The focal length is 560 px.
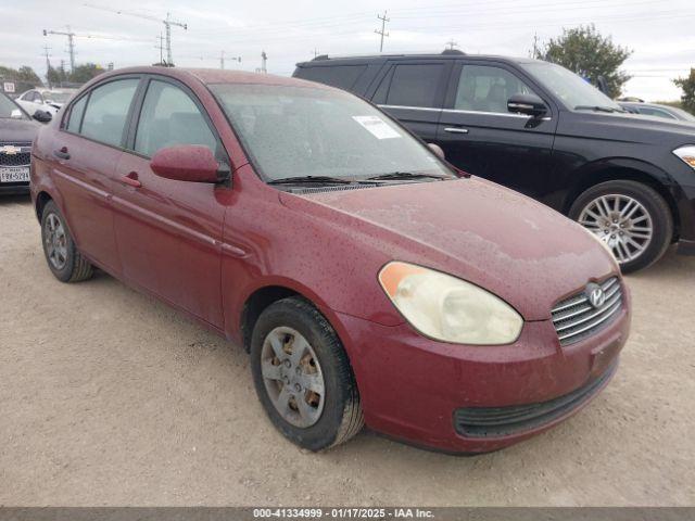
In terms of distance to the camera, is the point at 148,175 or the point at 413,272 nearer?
the point at 413,272

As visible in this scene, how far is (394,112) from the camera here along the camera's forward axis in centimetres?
616

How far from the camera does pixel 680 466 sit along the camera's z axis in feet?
7.95

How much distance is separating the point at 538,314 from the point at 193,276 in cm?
170

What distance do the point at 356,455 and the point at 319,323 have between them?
0.67 m

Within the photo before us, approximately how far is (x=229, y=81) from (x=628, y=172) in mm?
3628

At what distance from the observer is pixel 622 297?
262cm

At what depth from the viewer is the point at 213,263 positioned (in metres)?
2.70

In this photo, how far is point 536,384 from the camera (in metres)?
2.02

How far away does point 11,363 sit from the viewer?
3.10 m

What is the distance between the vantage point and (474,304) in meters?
2.02

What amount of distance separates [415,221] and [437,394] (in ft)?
2.46

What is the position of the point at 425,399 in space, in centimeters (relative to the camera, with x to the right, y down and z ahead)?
(28, 50, 200)

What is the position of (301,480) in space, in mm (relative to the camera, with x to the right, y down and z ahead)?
(-190, 903, 2281)

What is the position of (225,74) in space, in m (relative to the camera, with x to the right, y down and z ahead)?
(-0.71, -1.09, 3.24)

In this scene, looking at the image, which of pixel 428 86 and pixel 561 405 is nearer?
pixel 561 405

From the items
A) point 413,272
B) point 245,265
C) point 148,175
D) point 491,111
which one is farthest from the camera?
point 491,111

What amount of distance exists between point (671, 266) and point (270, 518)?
15.5 feet

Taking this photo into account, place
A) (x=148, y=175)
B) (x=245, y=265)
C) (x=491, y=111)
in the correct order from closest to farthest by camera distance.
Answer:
(x=245, y=265) → (x=148, y=175) → (x=491, y=111)

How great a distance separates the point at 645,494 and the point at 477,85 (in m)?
4.45

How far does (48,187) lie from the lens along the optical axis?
418 cm

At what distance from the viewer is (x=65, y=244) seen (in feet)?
13.8

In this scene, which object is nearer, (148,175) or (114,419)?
(114,419)
